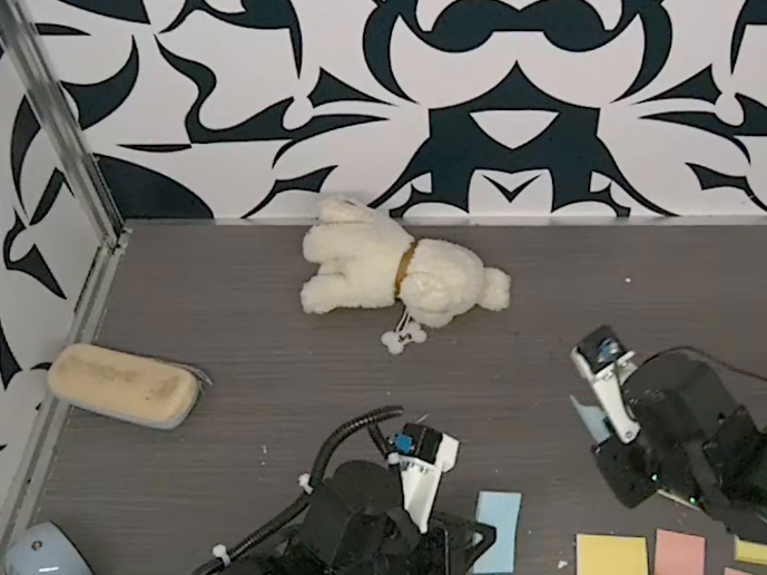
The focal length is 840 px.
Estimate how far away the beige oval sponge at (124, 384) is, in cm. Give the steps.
Edges: (50, 363), (199, 406)
True size ≈ 19.2 cm
Size in the image = √((199 - 50)² + (406 - 363)²) = 155 px
Depth = focal length × true size / size in the image = 840 × 19.2 / 155 = 104.1 cm
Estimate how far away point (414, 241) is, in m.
1.086
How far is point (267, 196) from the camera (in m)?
1.224
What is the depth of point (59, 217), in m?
1.106
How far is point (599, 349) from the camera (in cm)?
68.7
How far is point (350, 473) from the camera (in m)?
0.659
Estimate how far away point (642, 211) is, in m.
1.261
